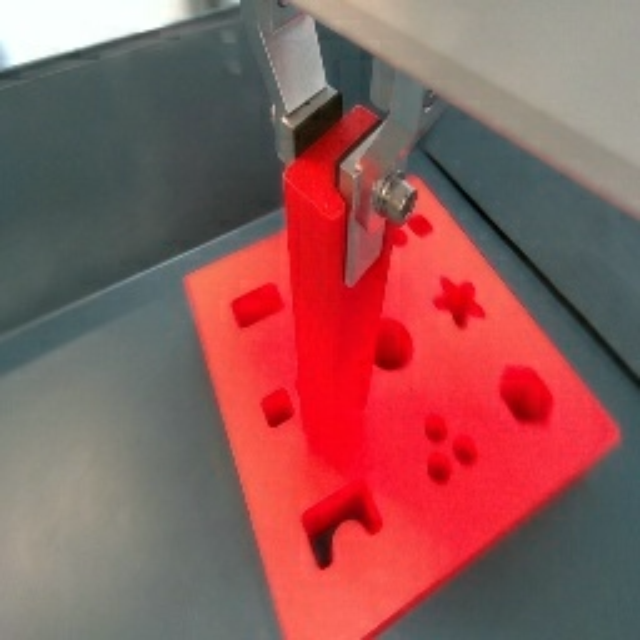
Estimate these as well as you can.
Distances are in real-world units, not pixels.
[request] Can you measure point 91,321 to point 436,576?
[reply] Around 32.3 centimeters, point to point.
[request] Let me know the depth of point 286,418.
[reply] The camera is 27.6 centimeters from point 286,418.
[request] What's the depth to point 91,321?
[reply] Around 35.5 centimeters.
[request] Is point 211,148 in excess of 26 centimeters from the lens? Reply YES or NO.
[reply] YES
